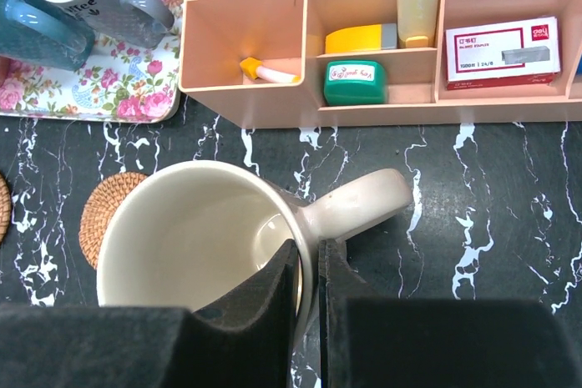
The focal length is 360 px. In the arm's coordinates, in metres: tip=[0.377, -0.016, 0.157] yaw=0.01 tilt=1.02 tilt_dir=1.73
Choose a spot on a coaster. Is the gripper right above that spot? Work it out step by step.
Coaster: pixel (116, 187)
Where the gripper would land: (356, 248)
Gap right in the image ≈ -0.220 m
Gap up in the image ≈ 0.057 m
Image right, in the arm's axes = (cos(yaw), sin(yaw)) = (cos(0.01), sin(0.01)) = (1.000, 0.010)
Image up, in the arm's axes = (-sin(yaw), cos(yaw)) = (-0.010, 1.000)
Move = gap right · image right + gap up · image up = -0.220 · (1.000, 0.010) + 0.057 · (-0.010, 1.000) = (-0.221, 0.055) m
Target = tip + move = (0.377, -0.016) + (-0.221, 0.055) = (0.156, 0.039) m
Length of the move = √((-0.221)² + 0.055²) = 0.228 m
Lined up (within 0.02 m)? 0.228 ≥ 0.02, so no
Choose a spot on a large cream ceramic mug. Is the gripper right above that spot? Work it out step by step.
Large cream ceramic mug: pixel (204, 220)
Where the gripper would land: (356, 248)
Gap right in the image ≈ -0.058 m
Gap up in the image ≈ 0.014 m
Image right, in the arm's axes = (cos(yaw), sin(yaw)) = (cos(0.01), sin(0.01)) = (1.000, 0.010)
Image up, in the arm's axes = (-sin(yaw), cos(yaw)) = (-0.010, 1.000)
Move = gap right · image right + gap up · image up = -0.058 · (1.000, 0.010) + 0.014 · (-0.010, 1.000) = (-0.058, 0.013) m
Target = tip + move = (0.377, -0.016) + (-0.058, 0.013) = (0.319, -0.003) m
Length of the move = √((-0.058)² + 0.013²) = 0.059 m
Lined up (within 0.02 m)? 0.059 ≥ 0.02, so no
